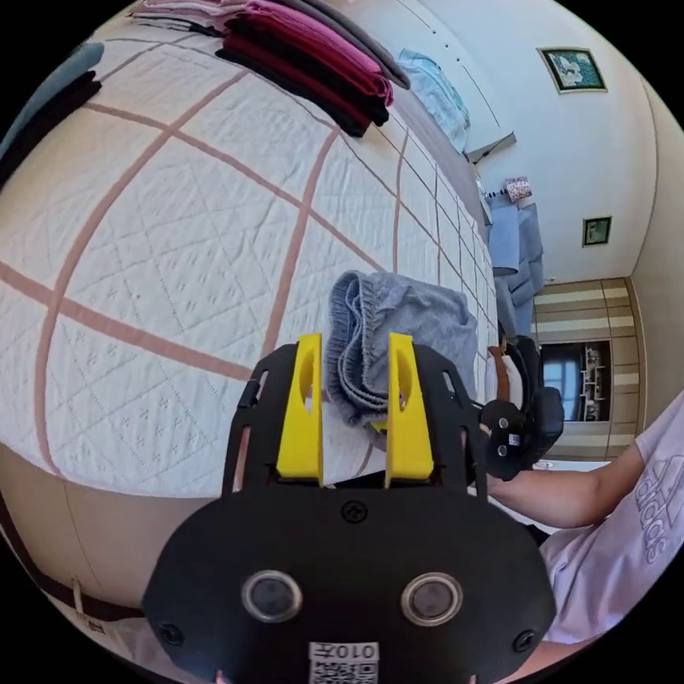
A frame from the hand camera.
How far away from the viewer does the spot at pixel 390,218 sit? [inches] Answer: ~13.7 inches.
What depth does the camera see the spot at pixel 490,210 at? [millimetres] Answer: ~1702 millimetres.
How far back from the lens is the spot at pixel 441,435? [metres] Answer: ~0.070 metres.
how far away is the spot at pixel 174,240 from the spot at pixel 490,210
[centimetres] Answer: ~254.9 centimetres.
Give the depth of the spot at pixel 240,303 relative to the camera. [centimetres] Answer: ~17.9 centimetres.
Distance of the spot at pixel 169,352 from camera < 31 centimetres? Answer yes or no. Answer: Yes.
